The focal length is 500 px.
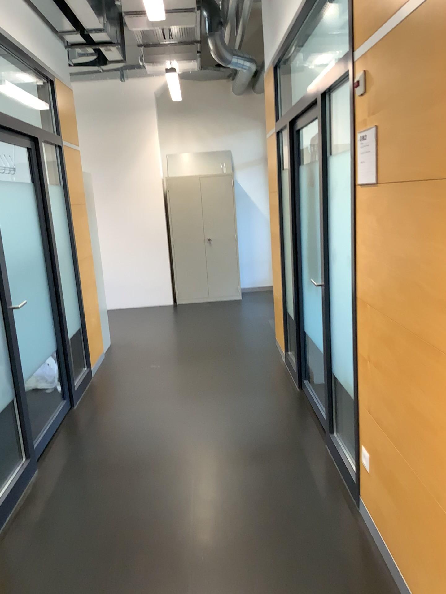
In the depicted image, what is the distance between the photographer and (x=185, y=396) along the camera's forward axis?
12.9 feet

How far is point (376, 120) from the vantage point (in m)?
1.82

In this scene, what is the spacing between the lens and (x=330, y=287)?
2859mm

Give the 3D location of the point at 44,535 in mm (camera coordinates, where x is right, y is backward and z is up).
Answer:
(-861, -2398, -1190)

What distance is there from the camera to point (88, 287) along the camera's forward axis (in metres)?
4.62

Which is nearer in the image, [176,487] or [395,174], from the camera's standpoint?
[395,174]

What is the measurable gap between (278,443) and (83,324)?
219 centimetres

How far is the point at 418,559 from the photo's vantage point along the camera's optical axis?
1695 mm

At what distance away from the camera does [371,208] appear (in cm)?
198

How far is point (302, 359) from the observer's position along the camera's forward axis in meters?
3.91

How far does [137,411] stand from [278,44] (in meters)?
3.27

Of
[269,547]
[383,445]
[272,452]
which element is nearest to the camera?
[383,445]

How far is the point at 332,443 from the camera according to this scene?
2973mm

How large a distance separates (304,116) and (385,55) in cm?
132

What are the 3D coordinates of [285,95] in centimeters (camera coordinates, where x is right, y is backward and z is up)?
(59, -457, 180)

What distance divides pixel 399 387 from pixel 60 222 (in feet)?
9.38

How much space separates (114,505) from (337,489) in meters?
1.17

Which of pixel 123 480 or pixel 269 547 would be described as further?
pixel 123 480

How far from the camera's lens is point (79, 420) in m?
3.64

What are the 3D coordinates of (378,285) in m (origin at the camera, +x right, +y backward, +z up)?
(0.62, -1.95, 0.02)

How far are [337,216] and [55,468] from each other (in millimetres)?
2220

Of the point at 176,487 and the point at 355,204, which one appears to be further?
the point at 176,487

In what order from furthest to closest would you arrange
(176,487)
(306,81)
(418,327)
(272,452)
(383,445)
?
(306,81) > (272,452) > (176,487) > (383,445) > (418,327)
